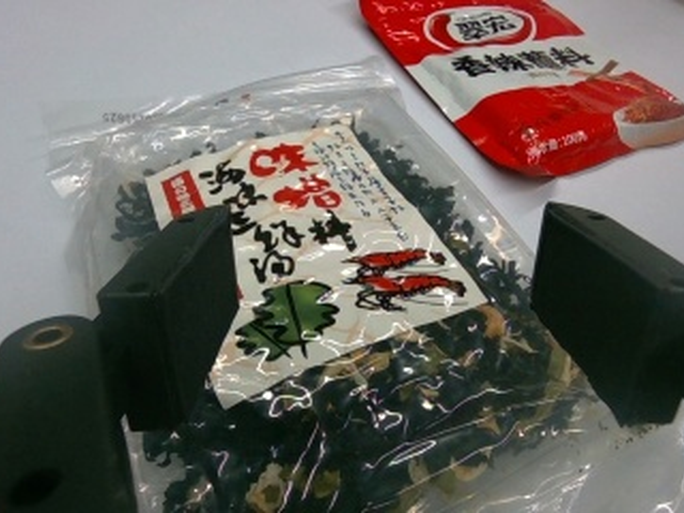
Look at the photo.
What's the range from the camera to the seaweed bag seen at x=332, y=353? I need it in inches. 5.7 inches
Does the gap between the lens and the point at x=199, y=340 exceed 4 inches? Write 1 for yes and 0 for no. 0
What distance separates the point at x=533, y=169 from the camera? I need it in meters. 0.236 meters
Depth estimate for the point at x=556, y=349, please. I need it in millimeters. 164 millimeters
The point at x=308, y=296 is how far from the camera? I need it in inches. 6.3 inches
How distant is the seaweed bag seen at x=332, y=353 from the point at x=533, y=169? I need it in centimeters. 15.5 centimeters
